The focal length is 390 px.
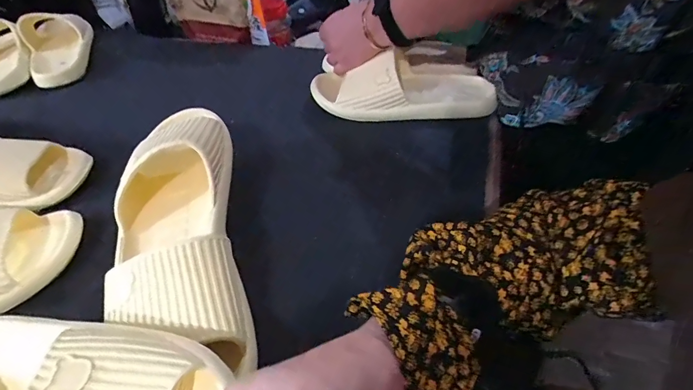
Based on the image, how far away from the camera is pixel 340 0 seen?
1.011 meters

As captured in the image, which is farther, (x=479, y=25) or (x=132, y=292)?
(x=479, y=25)

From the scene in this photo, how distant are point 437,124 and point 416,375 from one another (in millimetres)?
381

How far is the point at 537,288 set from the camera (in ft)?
0.888

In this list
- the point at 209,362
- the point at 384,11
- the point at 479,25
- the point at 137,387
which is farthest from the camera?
the point at 479,25

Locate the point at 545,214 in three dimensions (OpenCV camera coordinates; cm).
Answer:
(15.6, 1.6, 30.5)

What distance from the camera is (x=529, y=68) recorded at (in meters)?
0.446

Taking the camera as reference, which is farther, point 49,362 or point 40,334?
point 40,334

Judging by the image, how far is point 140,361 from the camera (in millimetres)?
227

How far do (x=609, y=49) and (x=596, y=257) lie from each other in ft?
0.779

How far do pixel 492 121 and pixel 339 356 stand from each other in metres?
0.407

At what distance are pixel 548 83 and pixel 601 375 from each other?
29.6 cm

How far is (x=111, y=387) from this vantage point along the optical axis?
215 millimetres

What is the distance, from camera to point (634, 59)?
374mm

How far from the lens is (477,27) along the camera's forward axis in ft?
1.769

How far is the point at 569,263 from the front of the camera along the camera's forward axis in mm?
274

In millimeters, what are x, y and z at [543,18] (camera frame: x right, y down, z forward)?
(232, -207, 457)

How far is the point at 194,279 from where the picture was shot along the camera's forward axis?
28.7 centimetres

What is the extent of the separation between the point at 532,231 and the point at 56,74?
798mm

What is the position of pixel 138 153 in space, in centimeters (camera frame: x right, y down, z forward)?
(-21.0, -4.2, 39.2)

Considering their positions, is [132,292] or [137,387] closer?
[137,387]

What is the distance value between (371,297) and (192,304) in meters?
0.136

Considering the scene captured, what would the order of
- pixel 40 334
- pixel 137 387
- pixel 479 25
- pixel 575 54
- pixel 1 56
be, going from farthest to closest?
pixel 1 56
pixel 479 25
pixel 575 54
pixel 40 334
pixel 137 387
